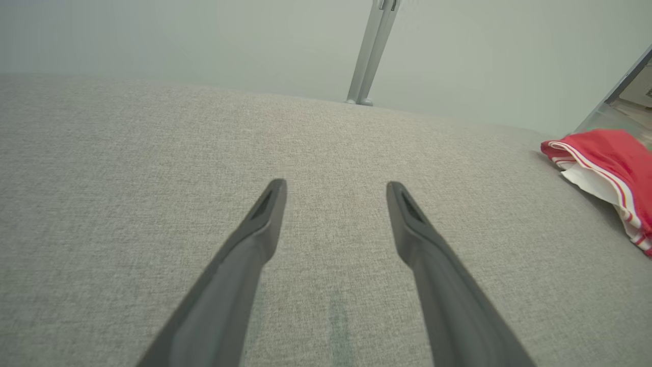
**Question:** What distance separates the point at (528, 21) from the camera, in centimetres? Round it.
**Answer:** 64 cm

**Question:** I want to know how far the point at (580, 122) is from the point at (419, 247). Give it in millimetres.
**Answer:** 1322 mm

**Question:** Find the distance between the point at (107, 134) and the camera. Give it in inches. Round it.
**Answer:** 8 in

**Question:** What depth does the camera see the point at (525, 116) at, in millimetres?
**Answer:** 868 mm

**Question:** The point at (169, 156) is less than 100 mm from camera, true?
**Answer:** no

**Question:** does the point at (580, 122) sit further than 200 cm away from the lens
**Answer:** no

